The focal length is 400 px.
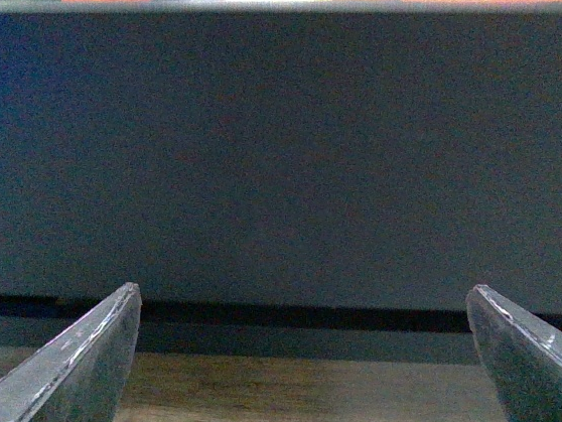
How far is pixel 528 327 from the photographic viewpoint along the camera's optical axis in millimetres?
82

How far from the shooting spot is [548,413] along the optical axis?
77 mm

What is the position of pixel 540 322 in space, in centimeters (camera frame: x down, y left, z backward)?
(2.3, -5.3, -8.4)

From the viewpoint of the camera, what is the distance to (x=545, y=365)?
77 mm

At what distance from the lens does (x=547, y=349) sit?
0.251 ft

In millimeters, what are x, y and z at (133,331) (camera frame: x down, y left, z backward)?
(29, 35, -95)

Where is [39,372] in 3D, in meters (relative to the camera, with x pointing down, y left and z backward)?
(0.027, 0.041, -0.066)

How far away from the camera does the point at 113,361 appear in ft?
0.274

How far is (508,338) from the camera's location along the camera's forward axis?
0.283 feet

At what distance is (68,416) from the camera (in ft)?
0.227

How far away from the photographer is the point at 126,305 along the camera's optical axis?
89mm

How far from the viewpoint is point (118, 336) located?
0.085m
